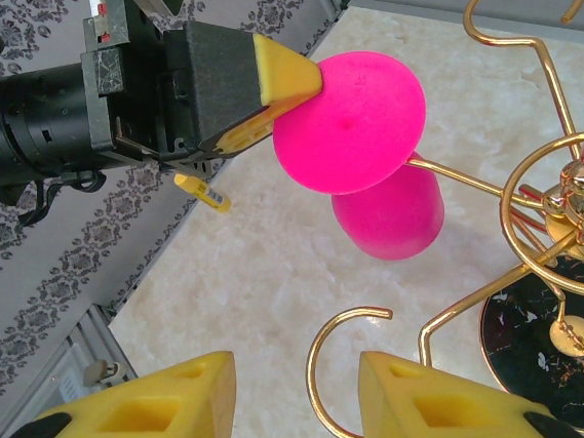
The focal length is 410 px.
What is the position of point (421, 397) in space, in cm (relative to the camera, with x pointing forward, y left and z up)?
(7.0, -2.3, -3.1)

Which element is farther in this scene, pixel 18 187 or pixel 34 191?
pixel 34 191

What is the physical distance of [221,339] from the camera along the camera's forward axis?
56.5cm

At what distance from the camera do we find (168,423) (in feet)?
0.234

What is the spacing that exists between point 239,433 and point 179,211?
1.377 ft

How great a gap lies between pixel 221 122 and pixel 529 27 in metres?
0.528

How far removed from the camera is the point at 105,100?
0.548 feet

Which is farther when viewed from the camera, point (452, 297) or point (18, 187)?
point (452, 297)

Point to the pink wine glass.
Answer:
(351, 122)

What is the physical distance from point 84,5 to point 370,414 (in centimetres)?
61.4

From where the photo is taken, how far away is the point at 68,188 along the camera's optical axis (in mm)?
617

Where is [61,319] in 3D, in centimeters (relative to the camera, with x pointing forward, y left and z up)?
(70.9, 40.7, -17.7)

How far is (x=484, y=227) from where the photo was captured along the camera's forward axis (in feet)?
1.471

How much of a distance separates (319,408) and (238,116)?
0.427ft

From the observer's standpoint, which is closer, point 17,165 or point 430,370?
point 430,370

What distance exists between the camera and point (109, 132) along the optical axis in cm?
16.7

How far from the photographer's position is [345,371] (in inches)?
18.16

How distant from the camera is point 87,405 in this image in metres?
0.066
